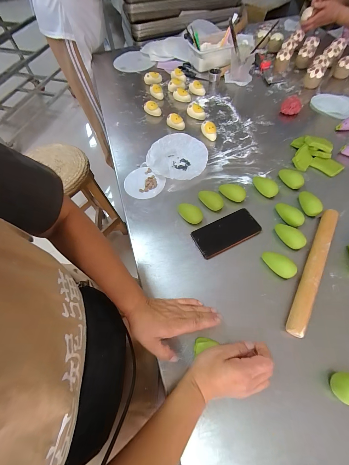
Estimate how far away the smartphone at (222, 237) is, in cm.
49.0
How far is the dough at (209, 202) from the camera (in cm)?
52.2
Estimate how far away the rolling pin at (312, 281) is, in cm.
42.8
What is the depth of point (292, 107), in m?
0.684
